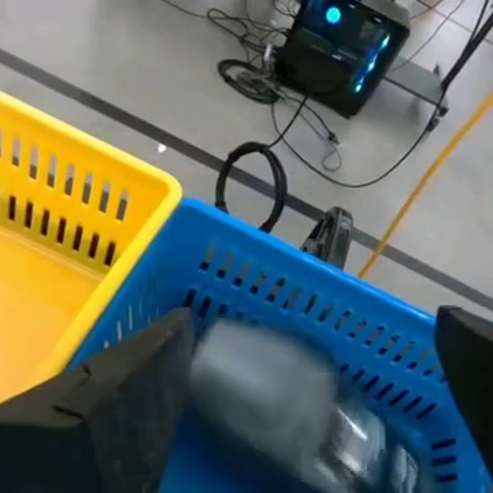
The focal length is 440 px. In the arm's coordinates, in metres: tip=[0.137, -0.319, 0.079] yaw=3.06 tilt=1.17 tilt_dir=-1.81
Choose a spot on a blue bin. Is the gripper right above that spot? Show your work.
Blue bin: at (282, 274)
Going straight down, the gripper lands at: (255, 397)
Offset right in the picture ~ 0.005 m
Offset up in the picture ~ 0.045 m
Picture right, in the arm's axes = (cos(yaw), sin(yaw)) = (cos(3.06), sin(3.06)) = (-0.997, 0.082)
Picture up, in the arm's axes = (-sin(yaw), cos(yaw)) = (-0.082, -0.997)
Move = offset right * picture right + offset up * picture up = 0.005 * (-0.997, 0.082) + 0.045 * (-0.082, -0.997) = (-0.009, -0.044) m
Goal = tip + move = (0.137, -0.319) + (-0.009, -0.044) = (0.128, -0.363) m
Length of the move = sqrt((-0.009)**2 + (-0.044)**2) = 0.045 m
Lined up (within 0.02 m)? 0.045 >= 0.02, so no
